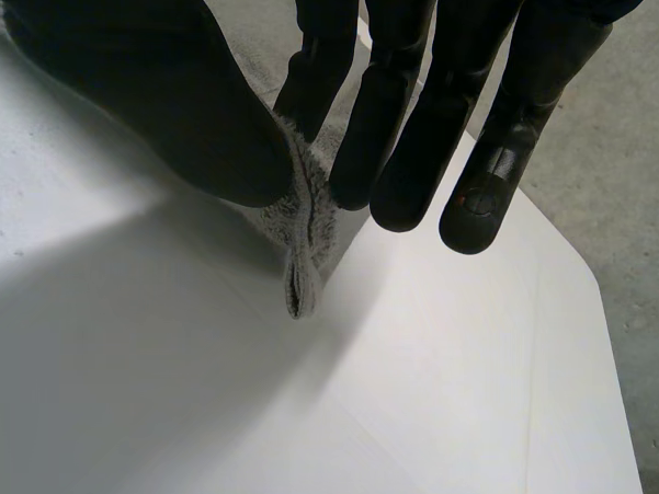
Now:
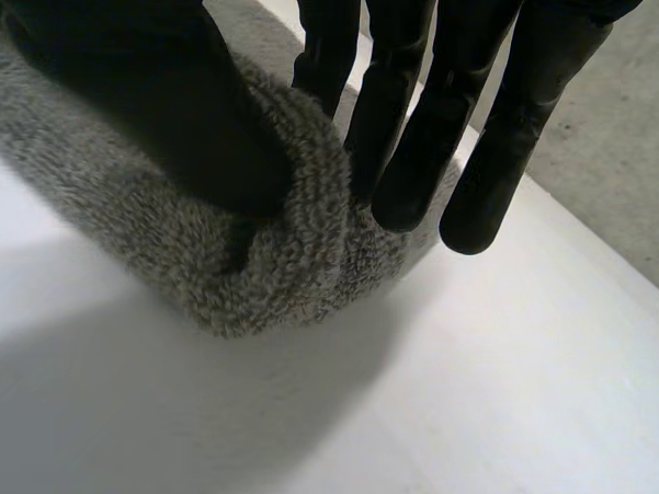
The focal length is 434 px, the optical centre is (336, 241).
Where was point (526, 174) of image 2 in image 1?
hidden
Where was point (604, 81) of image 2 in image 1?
out of view
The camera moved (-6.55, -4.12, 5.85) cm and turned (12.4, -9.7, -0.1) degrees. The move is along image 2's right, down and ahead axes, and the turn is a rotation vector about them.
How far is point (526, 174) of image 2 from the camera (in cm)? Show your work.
Same point in image 1: hidden, so can't triangulate
Depth ≈ 58.3 cm
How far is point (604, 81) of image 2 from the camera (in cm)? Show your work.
Same point in image 1: out of view, so can't triangulate
Depth ≈ 52.8 cm
